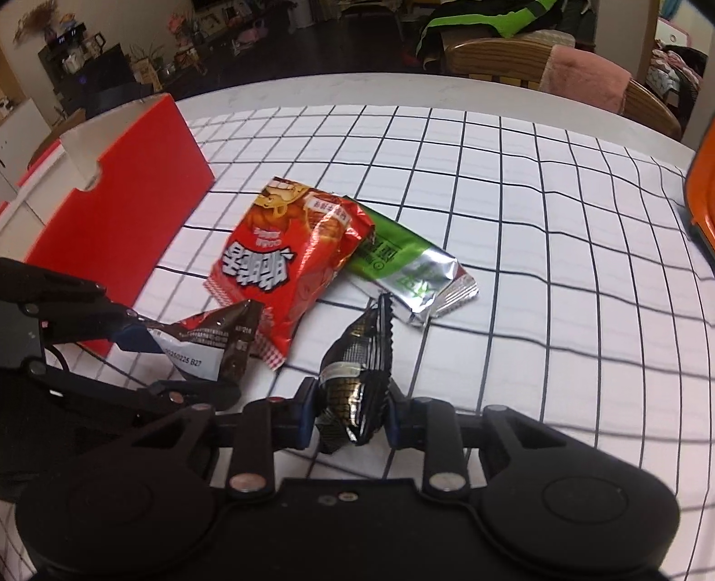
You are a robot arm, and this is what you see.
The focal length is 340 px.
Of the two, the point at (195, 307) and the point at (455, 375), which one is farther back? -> It would be the point at (195, 307).
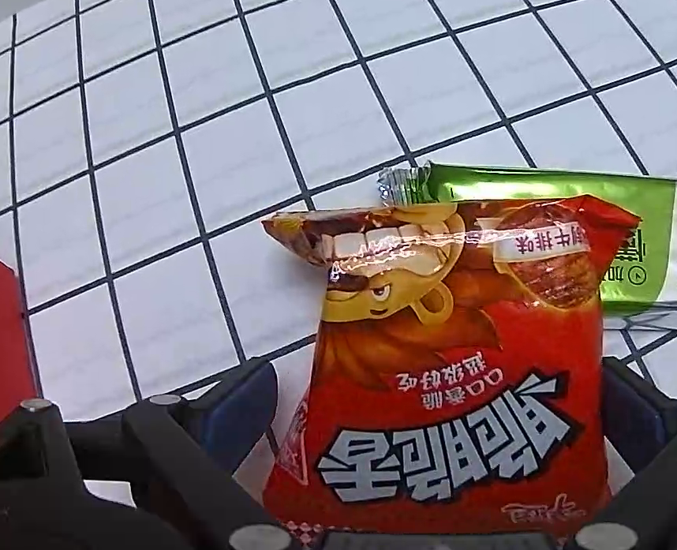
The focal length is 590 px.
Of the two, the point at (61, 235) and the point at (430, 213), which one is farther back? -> It would be the point at (61, 235).
